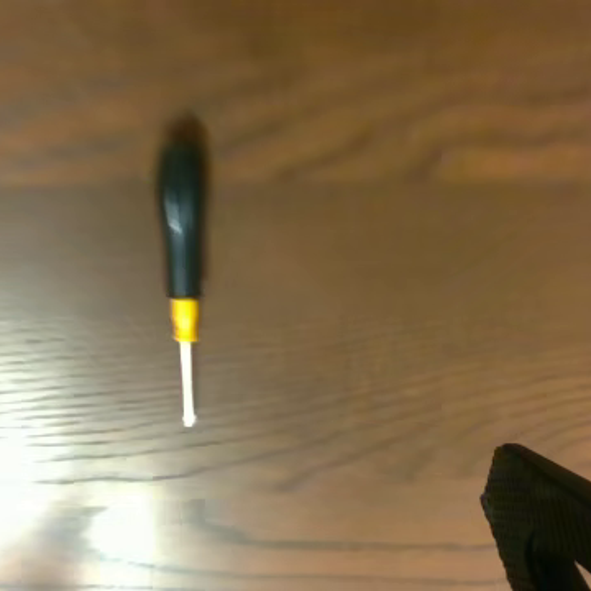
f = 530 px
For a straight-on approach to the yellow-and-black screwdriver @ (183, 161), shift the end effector 0.8 in to the left and 1.0 in up.
